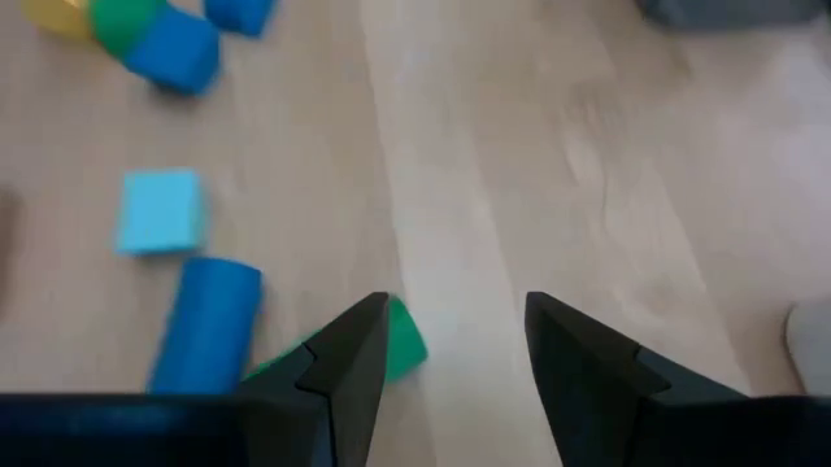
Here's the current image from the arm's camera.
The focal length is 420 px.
Determine whether the green block at [405, 343] is down or up from the light blue cube at [160, 210] in the image. -> down
Where is the blue cylinder relative to the green block at [405, 343] in the image, left or right? -> left
In the frame, is the green block at [405, 343] to the right or to the left of the light blue cube at [160, 210]? -> right
With a forward move of 0.04 m, do the fingertips end up beyond where they'd be level with the light blue cube at [160, 210]? (Y/N) -> N.
in the photo, does the blue cylinder have to go down or up to get to the light blue cube at [160, 210]? -> up
